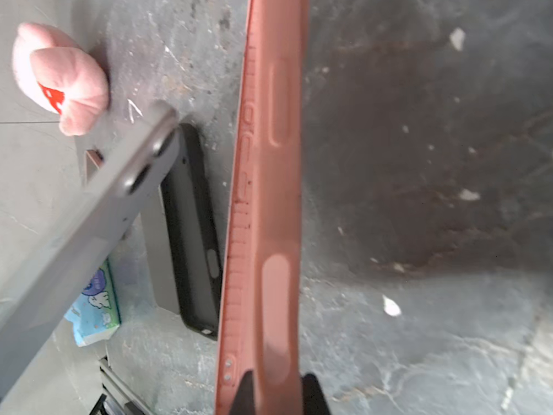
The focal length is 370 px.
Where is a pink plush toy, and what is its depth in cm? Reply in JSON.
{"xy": [58, 73], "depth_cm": 38.5}
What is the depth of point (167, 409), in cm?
39.9
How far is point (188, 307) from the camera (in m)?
0.313
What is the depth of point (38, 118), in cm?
70.0
